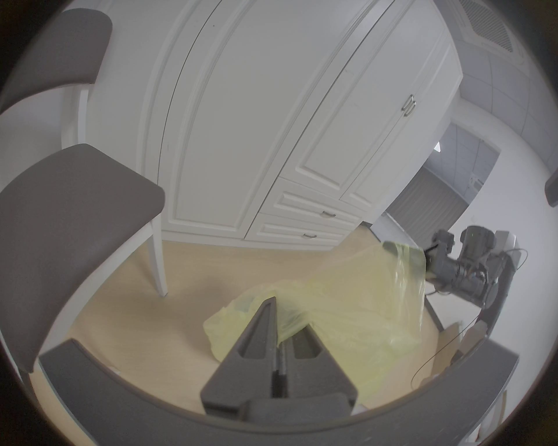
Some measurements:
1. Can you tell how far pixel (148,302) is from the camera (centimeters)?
Pixel (148,302) has a depth from the camera of 38.3 cm.
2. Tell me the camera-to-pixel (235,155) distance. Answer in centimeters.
The distance from the camera to pixel (235,155) is 44.1 cm.
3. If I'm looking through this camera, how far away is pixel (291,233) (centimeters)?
The estimated depth of pixel (291,233) from the camera is 83.8 cm.
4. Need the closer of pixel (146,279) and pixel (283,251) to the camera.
In the depth comparison of pixel (146,279) and pixel (283,251), the closer one is pixel (146,279).
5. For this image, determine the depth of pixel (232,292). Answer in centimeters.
Seen from the camera, pixel (232,292) lies at a depth of 59.4 cm.
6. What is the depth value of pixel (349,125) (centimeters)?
Seen from the camera, pixel (349,125) lies at a depth of 46.9 cm.
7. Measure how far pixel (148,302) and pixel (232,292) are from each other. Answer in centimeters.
Measured point to point, pixel (148,302) and pixel (232,292) are 33.1 cm apart.
